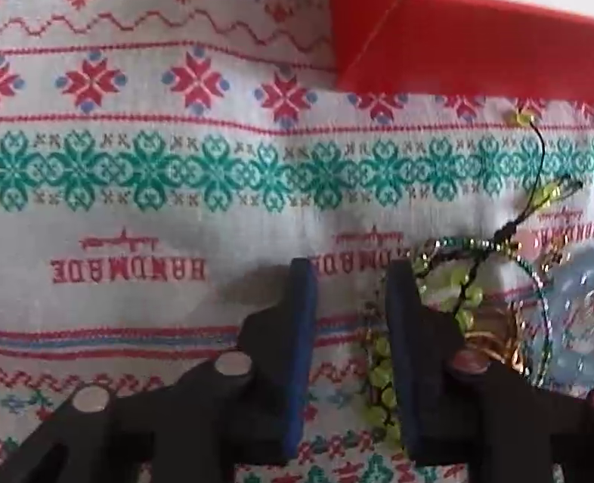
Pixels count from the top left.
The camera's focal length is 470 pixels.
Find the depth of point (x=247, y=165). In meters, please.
0.115 m

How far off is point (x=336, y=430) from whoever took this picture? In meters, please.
0.121 m

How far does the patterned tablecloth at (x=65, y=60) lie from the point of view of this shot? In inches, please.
4.0 in

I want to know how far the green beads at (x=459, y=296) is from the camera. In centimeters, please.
13.0 cm

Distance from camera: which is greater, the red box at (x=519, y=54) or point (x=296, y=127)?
Point (x=296, y=127)

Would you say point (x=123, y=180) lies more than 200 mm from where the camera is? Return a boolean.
False

